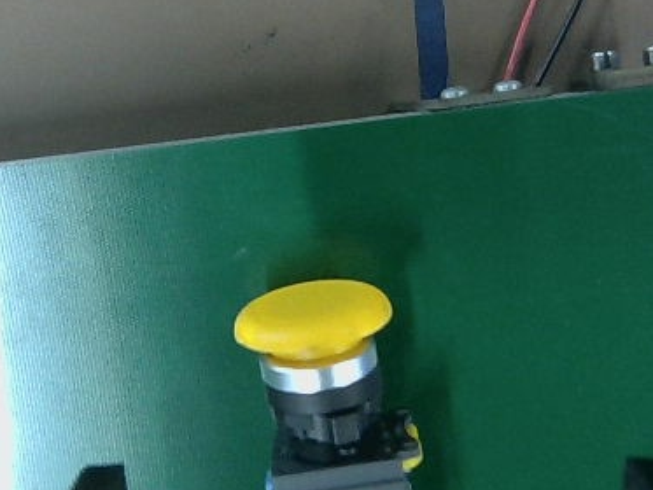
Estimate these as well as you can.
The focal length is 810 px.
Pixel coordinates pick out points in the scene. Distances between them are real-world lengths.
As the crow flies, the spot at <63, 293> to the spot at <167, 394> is 1.6 inches.
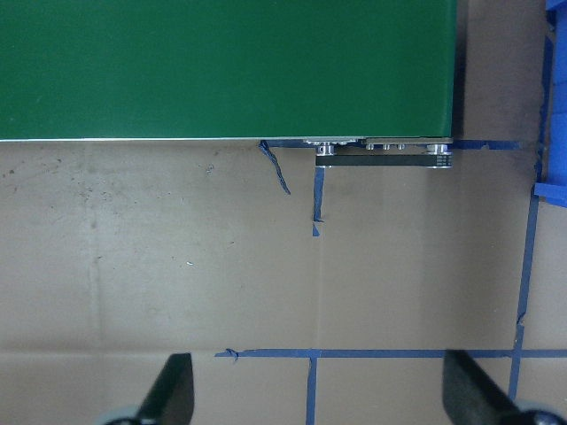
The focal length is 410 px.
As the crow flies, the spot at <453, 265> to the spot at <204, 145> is 12.0 inches.
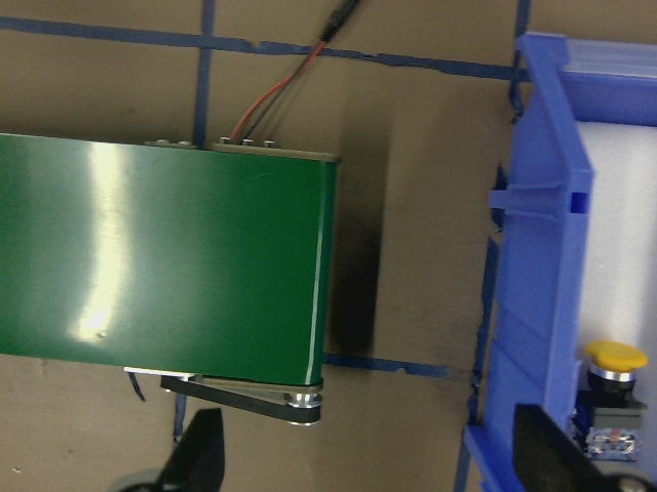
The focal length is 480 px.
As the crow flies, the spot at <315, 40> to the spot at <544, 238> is 8.8 inches.
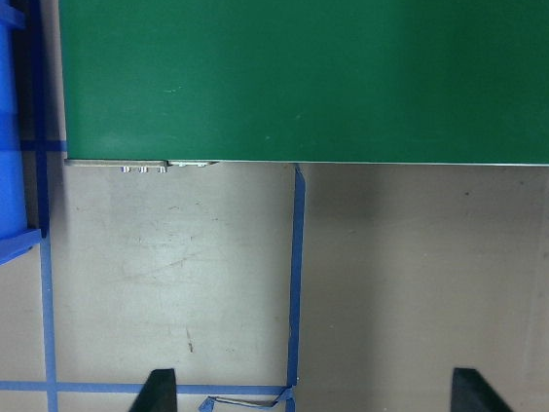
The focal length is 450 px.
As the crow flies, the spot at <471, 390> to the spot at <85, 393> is 17.0 inches.
